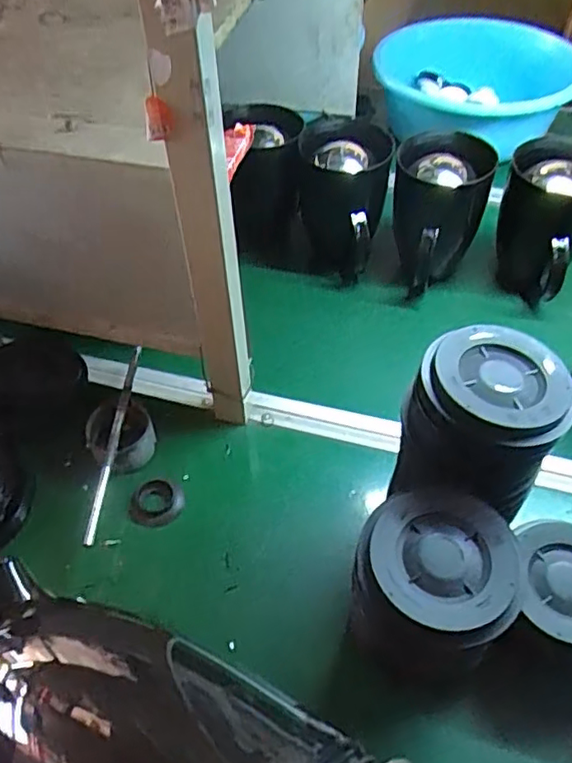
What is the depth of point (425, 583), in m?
0.459
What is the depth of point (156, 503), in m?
0.672
